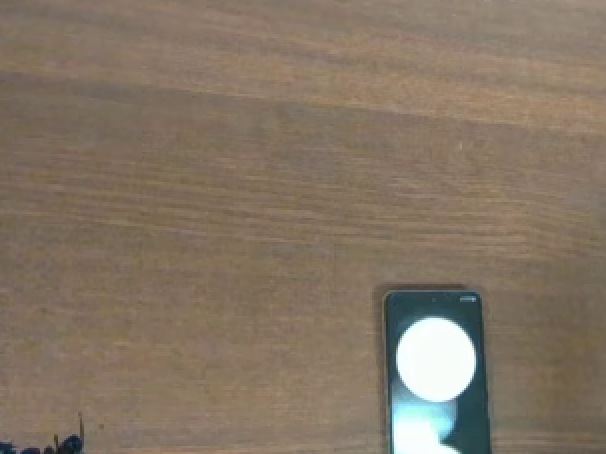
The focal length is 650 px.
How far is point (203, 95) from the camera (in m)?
0.46
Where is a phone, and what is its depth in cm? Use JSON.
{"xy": [435, 355], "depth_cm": 44.9}
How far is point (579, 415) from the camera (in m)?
0.47
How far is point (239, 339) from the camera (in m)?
0.43
